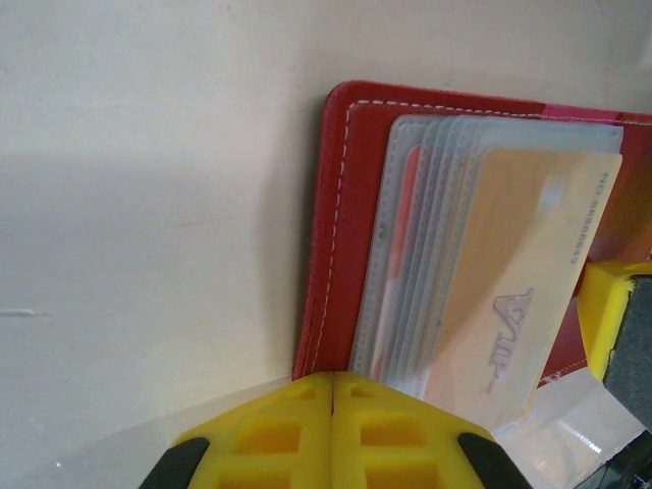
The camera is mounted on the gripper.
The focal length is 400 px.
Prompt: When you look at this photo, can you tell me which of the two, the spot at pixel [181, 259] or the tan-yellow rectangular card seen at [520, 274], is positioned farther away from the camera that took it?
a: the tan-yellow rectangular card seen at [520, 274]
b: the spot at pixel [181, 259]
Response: a: the tan-yellow rectangular card seen at [520, 274]

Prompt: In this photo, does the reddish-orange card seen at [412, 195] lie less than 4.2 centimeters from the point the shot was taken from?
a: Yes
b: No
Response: b: No

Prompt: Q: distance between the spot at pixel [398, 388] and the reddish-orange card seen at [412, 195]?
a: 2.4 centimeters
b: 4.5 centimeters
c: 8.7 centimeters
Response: b: 4.5 centimeters

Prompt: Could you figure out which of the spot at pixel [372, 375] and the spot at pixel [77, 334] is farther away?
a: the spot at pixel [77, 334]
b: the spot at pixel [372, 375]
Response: b: the spot at pixel [372, 375]

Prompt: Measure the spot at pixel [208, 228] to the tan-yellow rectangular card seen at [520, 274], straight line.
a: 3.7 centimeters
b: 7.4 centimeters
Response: b: 7.4 centimeters

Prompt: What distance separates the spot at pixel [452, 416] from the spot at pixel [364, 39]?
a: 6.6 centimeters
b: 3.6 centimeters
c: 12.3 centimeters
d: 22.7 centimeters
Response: a: 6.6 centimeters

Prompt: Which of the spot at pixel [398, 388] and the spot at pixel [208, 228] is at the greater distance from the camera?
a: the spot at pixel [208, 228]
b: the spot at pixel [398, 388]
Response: b: the spot at pixel [398, 388]

